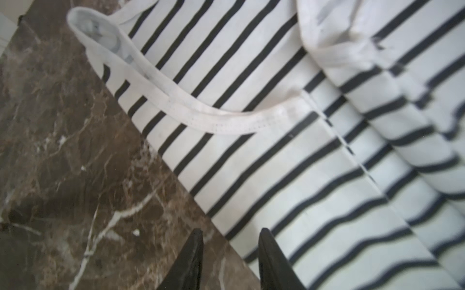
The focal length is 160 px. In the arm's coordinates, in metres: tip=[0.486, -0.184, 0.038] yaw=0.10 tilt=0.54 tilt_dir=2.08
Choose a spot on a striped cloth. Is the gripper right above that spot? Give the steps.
Striped cloth: pixel (309, 145)
Spot straight below the gripper: (236, 224)
Gap right in the picture ≈ 0.045 m
Gap up in the picture ≈ 0.050 m
Picture right, in the arm's axes = (cos(yaw), sin(yaw)) = (cos(0.10), sin(0.10)) = (0.995, 0.100)
Picture up, in the arm's axes = (-sin(yaw), cos(yaw)) = (-0.100, 0.995)
Move = gap right · picture right + gap up · picture up = 0.045 · (0.995, 0.100) + 0.050 · (-0.100, 0.995) = (0.040, 0.054) m
New position = tip + move = (0.486, -0.184) + (0.040, 0.054) = (0.526, -0.130) m
Distance to move = √(0.040² + 0.054²) = 0.067 m
Lined up (within 0.02 m)? 0.067 ≥ 0.02, so no
